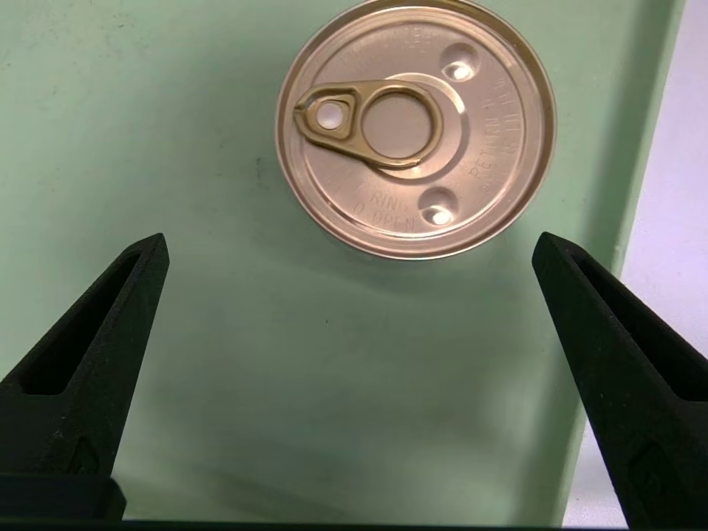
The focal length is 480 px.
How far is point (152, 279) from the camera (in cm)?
11.0
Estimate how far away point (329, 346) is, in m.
0.15
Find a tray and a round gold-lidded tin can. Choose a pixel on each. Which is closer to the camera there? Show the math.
Tray: pixel (52, 132), depth ≈ 16.4 cm
Round gold-lidded tin can: pixel (417, 115), depth ≈ 11.7 cm
Comparison: 11.7 < 16.4
Closer: round gold-lidded tin can
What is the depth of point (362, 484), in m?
0.14
